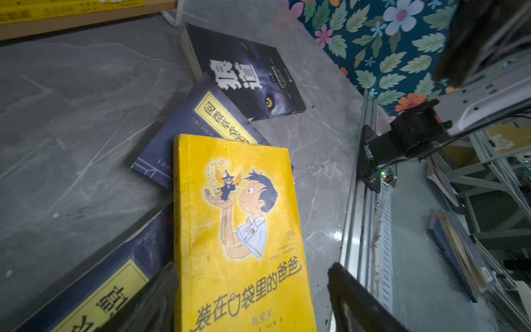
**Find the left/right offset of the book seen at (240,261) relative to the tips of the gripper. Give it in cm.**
left 1.5 cm

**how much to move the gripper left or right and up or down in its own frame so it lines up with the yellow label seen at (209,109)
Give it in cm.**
left 5.8 cm / up 4.4 cm

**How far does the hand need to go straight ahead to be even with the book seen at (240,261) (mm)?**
~60 mm

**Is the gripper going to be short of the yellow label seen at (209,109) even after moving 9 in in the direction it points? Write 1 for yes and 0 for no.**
0

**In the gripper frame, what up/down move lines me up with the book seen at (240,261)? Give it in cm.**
down 6.9 cm

